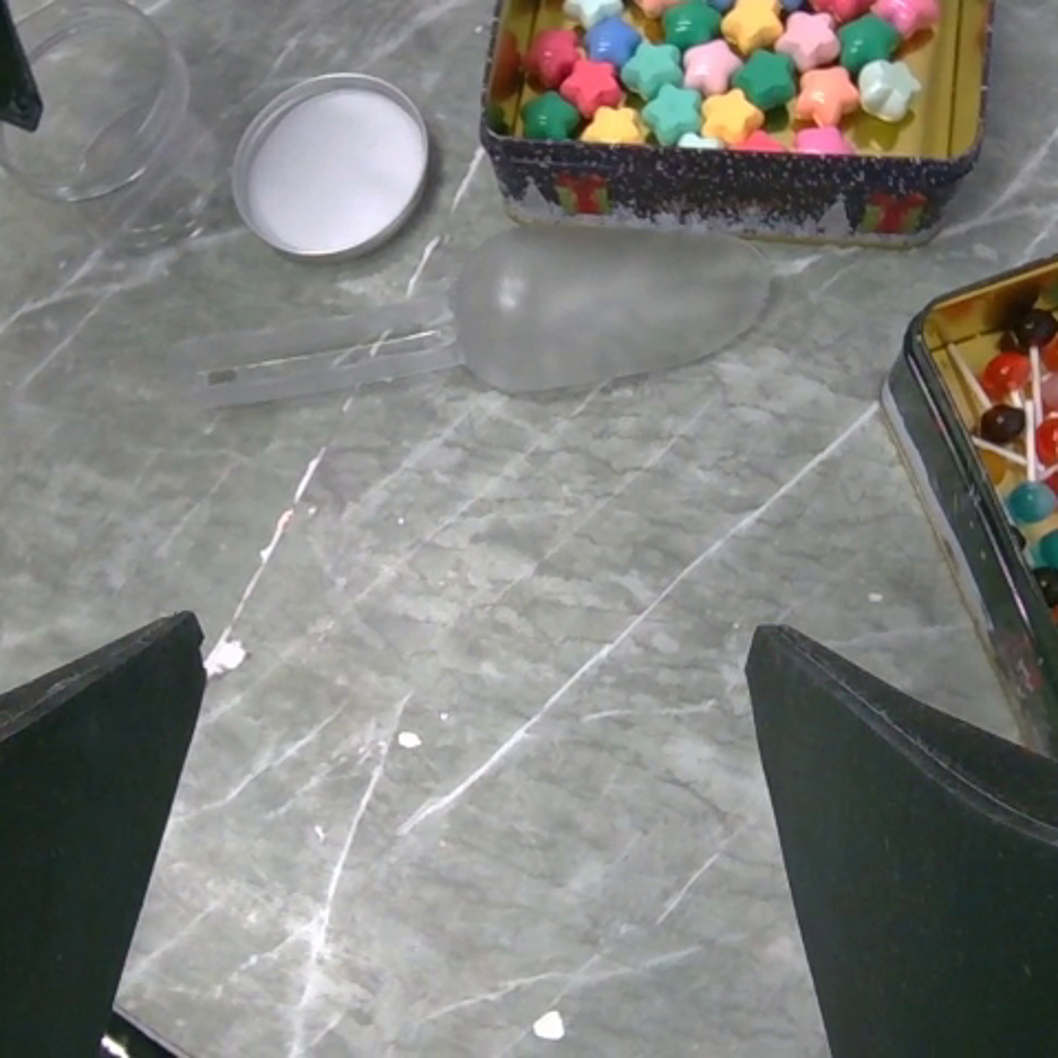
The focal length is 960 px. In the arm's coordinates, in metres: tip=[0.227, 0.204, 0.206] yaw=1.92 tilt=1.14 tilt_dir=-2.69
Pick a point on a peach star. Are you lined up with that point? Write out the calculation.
Peach star: pixel (829, 98)
Going straight down, the gripper lands at: (608, 718)
Gap right in the image ≈ 0.090 m
Gap up in the image ≈ 0.228 m
Image right, in the arm's axes = (cos(yaw), sin(yaw)) = (cos(1.92), sin(1.92)) = (-0.342, 0.940)
Image up, in the arm's axes = (-sin(yaw), cos(yaw)) = (-0.940, -0.342)
Move = gap right · image right + gap up · image up = 0.090 · (-0.342, 0.940) + 0.228 · (-0.940, -0.342) = (-0.245, 0.007) m
Goal = tip + move = (0.227, 0.204) + (-0.245, 0.007) = (-0.018, 0.211) m
Length of the move = √((-0.245)² + 0.007²) = 0.245 m
Lined up (within 0.02 m)? 0.245 ≥ 0.02, so no
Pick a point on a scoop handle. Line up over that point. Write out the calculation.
Scoop handle: pixel (311, 358)
Going straight down, the gripper lands at: (608, 718)
Gap right in the image ≈ -0.117 m
Gap up in the image ≈ 0.144 m
Image right, in the arm's axes = (cos(yaw), sin(yaw)) = (cos(1.92), sin(1.92)) = (-0.342, 0.940)
Image up, in the arm's axes = (-sin(yaw), cos(yaw)) = (-0.940, -0.342)
Move = gap right · image right + gap up · image up = -0.117 · (-0.342, 0.940) + 0.144 · (-0.940, -0.342) = (-0.095, -0.159) m
Goal = tip + move = (0.227, 0.204) + (-0.095, -0.159) = (0.132, 0.045) m
Length of the move = √((-0.095)² + (-0.159)²) = 0.185 m
Lined up already (within 0.02 m)? 0.185 ≥ 0.02, so no
